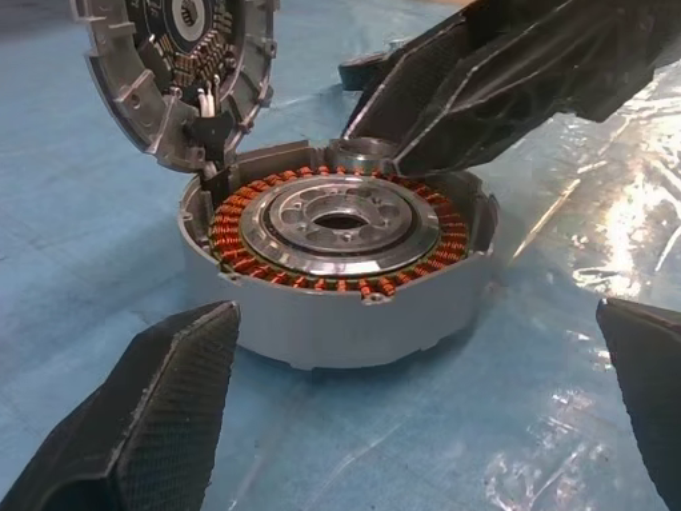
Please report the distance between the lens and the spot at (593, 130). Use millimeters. 290 millimeters
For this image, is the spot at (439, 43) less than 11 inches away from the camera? yes
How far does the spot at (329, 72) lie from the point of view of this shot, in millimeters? 378 millimeters
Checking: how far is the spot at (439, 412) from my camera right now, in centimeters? 13.3 centimeters
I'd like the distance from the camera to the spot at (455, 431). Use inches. 5.0 inches
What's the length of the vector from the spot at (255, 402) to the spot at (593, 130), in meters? 0.251 meters
